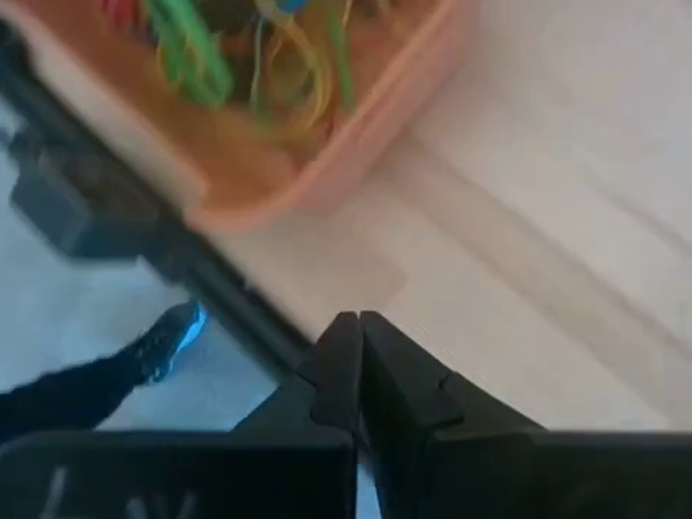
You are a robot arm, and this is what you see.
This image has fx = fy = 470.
Euclidean the bin at column 290, row 160–the spot at column 451, row 372: 15.2 cm
which nearer the spot at column 451, row 372 or the spot at column 585, row 69: The spot at column 451, row 372
camera range to the bin at column 290, row 160: 20.9 cm
Euclidean distance the spot at column 497, row 217 to the spot at column 393, row 74: 8.9 cm
est. distance the spot at column 38, row 352 to the spot at column 585, row 69: 137.1 cm
the spot at column 393, row 74 depth estimate: 12.6 cm
lens-to-spot at column 497, row 217 distance: 19.4 cm
estimated depth of the spot at column 38, row 352: 117.7 cm
